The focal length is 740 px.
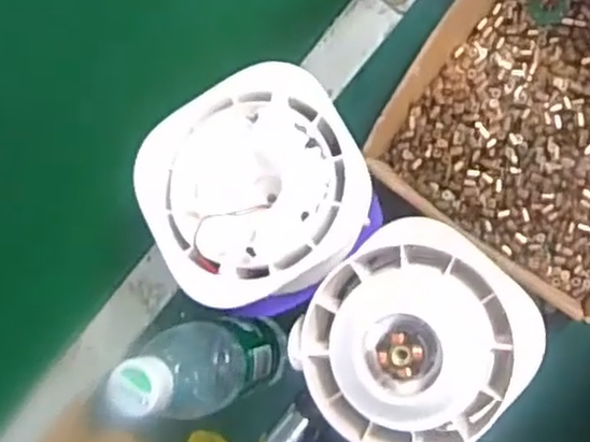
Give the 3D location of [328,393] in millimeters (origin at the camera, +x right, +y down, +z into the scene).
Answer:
(21, 105, 446)

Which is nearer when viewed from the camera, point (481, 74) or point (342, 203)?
point (342, 203)

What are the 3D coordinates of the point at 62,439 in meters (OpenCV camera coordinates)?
(-0.195, 0.188, 0.663)

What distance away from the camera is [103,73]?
982 millimetres

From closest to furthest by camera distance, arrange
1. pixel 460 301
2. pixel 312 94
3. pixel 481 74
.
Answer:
pixel 460 301, pixel 312 94, pixel 481 74

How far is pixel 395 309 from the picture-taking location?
0.43m

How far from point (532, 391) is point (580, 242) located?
0.13m

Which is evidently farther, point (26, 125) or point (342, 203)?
point (26, 125)

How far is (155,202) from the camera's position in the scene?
1.632 ft

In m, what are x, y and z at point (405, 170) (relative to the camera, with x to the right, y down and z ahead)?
(0.082, -0.037, 0.540)

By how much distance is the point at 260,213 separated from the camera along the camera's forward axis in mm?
476

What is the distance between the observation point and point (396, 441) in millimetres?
433

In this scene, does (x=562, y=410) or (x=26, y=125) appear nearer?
(x=562, y=410)

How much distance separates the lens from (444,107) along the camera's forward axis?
534mm

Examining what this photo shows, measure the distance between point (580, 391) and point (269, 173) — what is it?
0.29 m

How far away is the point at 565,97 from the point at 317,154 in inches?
7.22

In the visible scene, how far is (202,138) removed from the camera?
1.643 feet

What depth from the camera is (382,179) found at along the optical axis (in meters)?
0.50

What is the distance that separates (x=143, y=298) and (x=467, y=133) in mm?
301

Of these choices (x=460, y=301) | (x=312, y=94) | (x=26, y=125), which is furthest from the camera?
(x=26, y=125)

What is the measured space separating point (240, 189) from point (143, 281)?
180 mm

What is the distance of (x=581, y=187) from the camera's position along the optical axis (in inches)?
19.66

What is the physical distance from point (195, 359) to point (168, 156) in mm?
142
